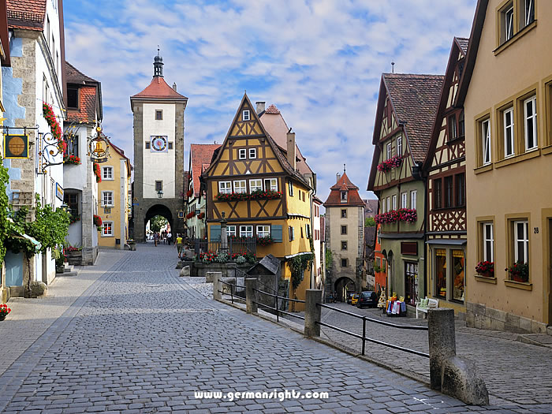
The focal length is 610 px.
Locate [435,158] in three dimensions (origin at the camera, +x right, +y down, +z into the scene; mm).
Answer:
(5702, -1747, 21905)

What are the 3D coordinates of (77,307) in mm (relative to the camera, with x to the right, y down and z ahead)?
(-5291, 2693, 16131)

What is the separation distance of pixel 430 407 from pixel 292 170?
3211cm

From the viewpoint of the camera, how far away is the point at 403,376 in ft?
24.4

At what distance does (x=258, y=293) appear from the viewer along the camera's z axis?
881 inches

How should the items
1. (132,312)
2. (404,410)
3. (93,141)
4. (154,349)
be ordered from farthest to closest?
(93,141) > (132,312) > (154,349) > (404,410)

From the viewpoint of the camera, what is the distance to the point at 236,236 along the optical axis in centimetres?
3349

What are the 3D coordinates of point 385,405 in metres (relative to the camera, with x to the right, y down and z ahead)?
(1.10, 2.00, 6.16)

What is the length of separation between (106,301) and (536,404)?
543 inches

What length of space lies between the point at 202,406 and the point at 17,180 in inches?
592

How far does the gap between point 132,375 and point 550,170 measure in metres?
9.37

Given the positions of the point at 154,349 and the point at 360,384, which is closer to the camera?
the point at 360,384

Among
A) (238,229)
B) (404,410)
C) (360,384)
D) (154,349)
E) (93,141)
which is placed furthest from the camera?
(238,229)

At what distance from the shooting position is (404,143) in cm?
2460

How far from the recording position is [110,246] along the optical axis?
51776 millimetres

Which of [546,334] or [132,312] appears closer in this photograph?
[546,334]

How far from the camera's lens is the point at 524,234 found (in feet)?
47.0

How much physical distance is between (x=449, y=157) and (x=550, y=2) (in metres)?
8.29

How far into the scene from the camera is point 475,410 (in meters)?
5.90

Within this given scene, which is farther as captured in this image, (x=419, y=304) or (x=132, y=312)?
(x=419, y=304)

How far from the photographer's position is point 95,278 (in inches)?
1012

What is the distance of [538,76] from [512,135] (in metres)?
1.88

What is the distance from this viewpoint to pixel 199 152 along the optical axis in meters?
59.7
